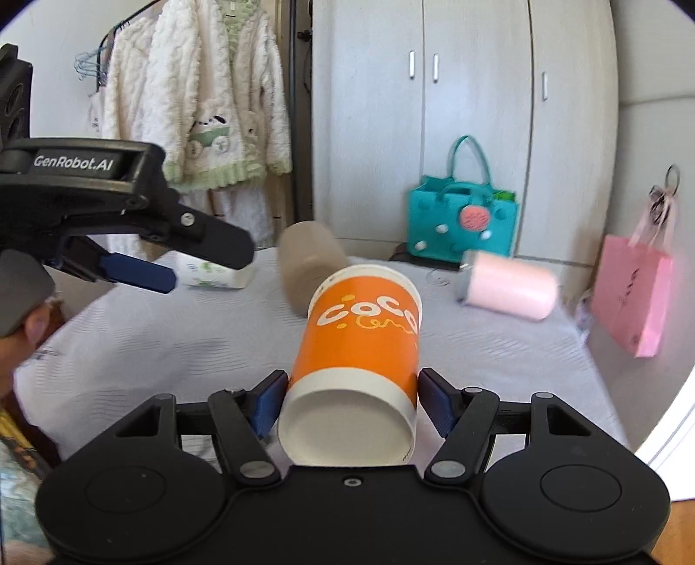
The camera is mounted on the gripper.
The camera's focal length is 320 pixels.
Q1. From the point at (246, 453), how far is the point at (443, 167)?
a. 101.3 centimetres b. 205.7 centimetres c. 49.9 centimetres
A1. a. 101.3 centimetres

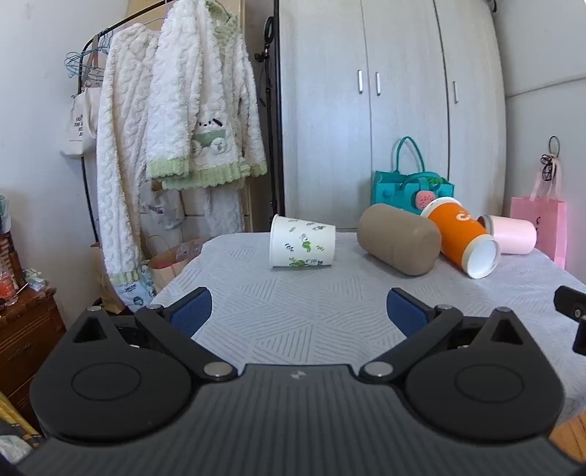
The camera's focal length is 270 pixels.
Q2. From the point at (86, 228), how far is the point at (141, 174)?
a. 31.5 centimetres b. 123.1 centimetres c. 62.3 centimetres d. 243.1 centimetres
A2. c. 62.3 centimetres

